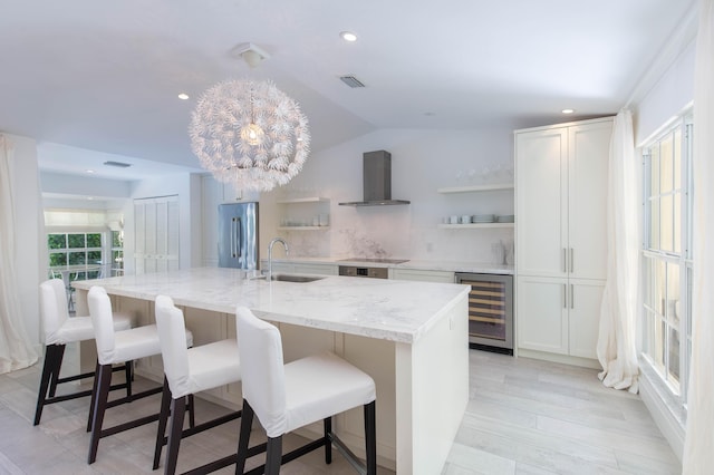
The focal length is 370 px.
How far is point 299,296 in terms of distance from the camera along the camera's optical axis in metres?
2.27

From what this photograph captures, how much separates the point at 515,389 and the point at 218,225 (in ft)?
17.2

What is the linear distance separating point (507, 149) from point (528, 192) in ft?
2.92

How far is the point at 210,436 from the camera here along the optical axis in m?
2.34

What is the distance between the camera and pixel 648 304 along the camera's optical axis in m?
2.95

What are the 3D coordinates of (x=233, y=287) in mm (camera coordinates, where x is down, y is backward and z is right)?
(356, -2629, -884)

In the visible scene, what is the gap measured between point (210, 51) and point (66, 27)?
846mm

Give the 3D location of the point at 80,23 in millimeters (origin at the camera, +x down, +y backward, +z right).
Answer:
(-1310, -2248, -1693)

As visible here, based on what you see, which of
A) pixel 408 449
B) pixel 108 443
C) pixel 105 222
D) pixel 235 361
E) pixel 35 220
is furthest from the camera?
pixel 105 222

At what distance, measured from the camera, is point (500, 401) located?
2.78 meters

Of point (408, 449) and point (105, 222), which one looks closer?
point (408, 449)

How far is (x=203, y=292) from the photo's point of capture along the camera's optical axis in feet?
7.89

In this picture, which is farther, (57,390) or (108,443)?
(57,390)

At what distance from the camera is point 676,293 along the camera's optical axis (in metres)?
2.41

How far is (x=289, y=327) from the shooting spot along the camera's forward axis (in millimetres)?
2381

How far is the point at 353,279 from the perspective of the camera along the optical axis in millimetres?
3021

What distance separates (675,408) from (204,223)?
22.5 feet

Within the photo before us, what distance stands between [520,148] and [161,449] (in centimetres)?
382

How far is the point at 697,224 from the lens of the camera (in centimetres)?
156

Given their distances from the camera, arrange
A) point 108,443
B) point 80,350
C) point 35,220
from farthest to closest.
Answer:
point 35,220
point 80,350
point 108,443

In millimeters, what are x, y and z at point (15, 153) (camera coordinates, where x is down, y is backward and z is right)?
(-863, -3756, -3503)

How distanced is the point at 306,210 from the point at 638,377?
14.7ft
